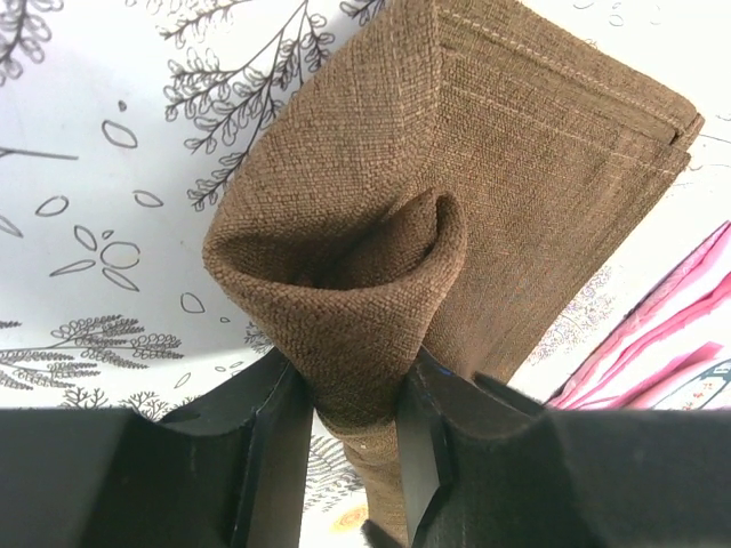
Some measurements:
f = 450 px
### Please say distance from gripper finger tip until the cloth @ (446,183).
roughly 5.6cm

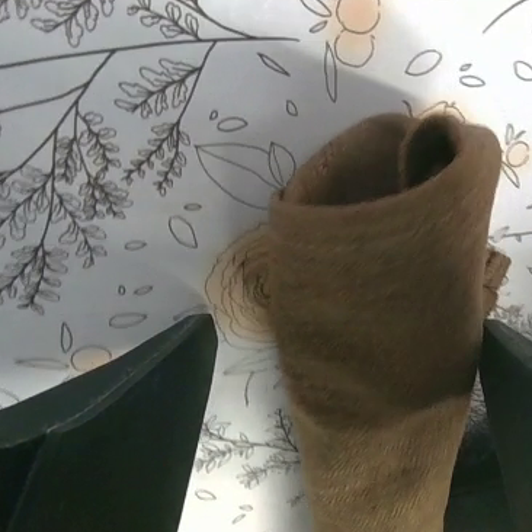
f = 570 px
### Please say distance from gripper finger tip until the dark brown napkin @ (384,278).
roughly 2.9cm

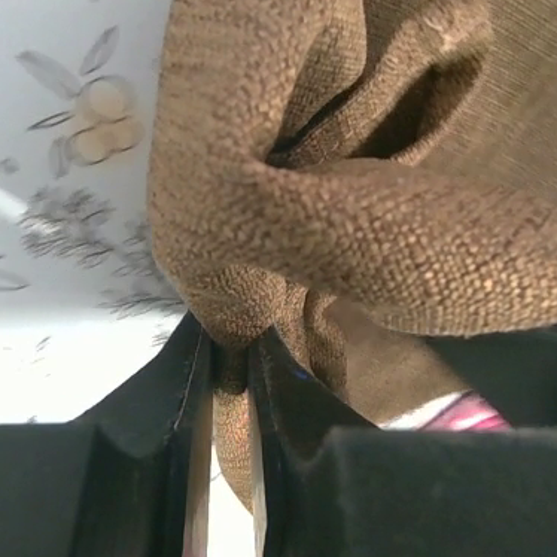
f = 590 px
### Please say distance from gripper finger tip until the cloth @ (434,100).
roughly 7.3cm

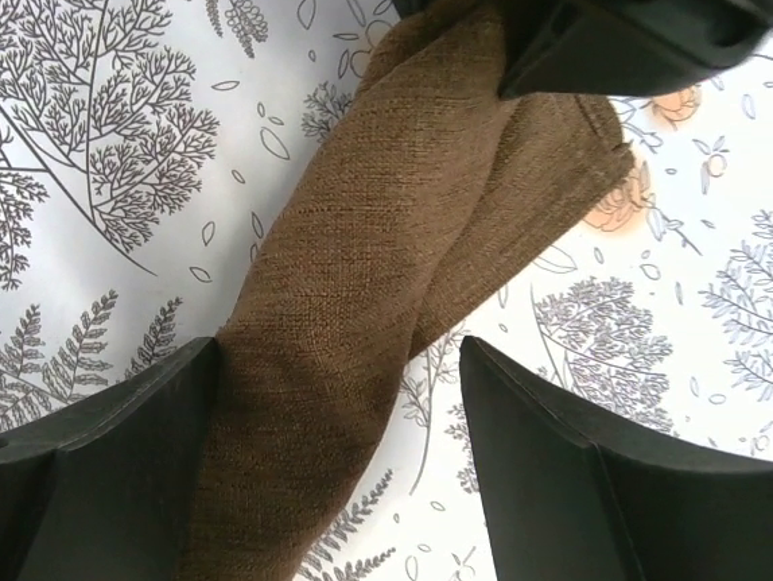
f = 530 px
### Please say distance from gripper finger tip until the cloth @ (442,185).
roughly 5.3cm

